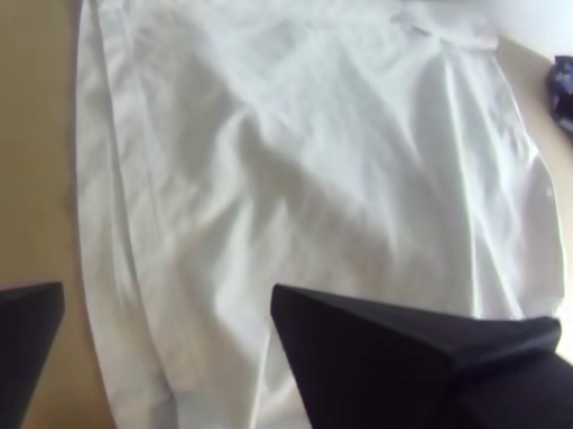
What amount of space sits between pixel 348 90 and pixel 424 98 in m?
0.113

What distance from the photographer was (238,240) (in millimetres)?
293

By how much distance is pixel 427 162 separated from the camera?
0.396 metres

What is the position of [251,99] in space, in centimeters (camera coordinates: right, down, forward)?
(-2.8, -10.3, 33.6)

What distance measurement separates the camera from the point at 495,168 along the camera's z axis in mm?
442

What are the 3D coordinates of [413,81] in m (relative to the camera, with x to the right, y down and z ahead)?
(0.162, -0.153, 0.434)

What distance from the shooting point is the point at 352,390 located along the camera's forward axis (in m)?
0.074

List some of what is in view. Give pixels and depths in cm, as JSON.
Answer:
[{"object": "shirt", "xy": [327, 167], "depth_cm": 34.3}]

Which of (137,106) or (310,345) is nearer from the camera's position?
(310,345)

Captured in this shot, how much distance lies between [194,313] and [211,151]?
130 mm

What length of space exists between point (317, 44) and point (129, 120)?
225 millimetres

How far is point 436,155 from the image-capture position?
40.6 centimetres

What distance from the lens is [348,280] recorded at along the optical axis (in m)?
0.321

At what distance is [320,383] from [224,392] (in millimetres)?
201

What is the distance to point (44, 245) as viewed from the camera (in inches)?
9.46

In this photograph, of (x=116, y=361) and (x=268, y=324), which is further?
(x=268, y=324)

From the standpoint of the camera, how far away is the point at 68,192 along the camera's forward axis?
0.259 m

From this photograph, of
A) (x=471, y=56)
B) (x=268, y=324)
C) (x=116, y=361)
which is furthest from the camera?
(x=471, y=56)
